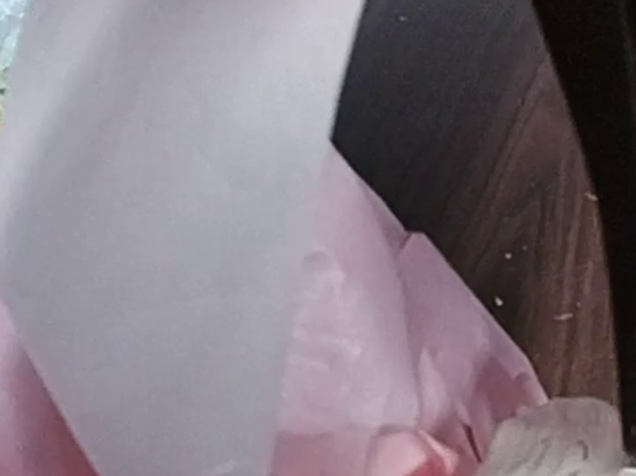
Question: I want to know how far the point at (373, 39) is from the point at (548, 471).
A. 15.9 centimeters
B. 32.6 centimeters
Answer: B.

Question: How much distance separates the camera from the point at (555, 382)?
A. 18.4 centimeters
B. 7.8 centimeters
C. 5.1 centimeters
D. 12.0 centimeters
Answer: A.

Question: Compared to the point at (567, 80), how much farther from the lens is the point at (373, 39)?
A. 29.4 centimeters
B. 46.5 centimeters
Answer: A.

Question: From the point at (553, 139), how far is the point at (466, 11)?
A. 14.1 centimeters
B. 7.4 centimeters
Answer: A.

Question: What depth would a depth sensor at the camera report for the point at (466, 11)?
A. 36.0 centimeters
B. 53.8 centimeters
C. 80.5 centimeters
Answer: A.

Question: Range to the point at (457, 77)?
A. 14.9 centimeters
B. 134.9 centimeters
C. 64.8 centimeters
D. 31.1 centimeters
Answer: D.

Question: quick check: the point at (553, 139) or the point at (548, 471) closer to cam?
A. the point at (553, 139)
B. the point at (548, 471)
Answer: B.

